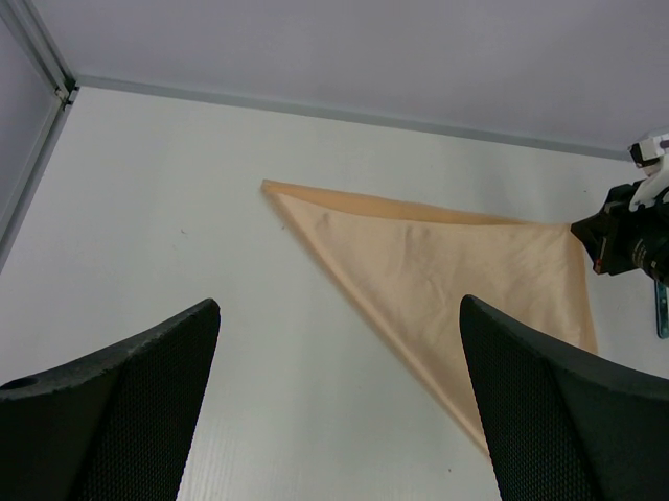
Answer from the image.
The gap from the gripper tips to the cloth at (405, 260) is around 0.425 metres.
